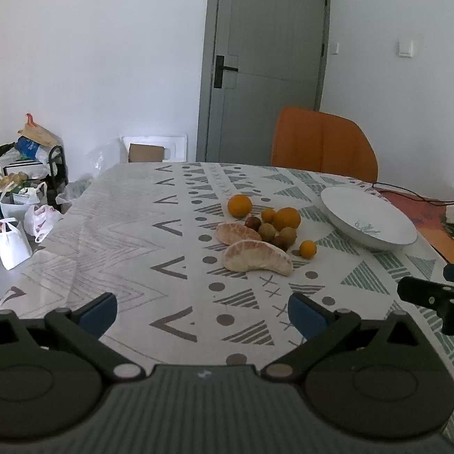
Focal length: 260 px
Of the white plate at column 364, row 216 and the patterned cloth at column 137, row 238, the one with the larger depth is the white plate.
